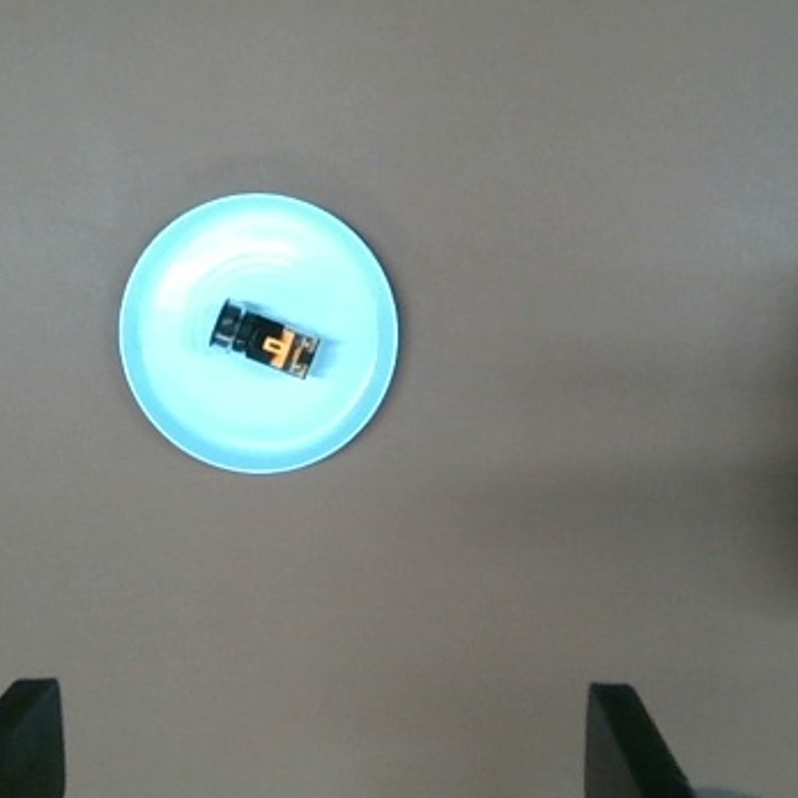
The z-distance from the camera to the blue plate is 60 cm.
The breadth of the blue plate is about 18 cm.
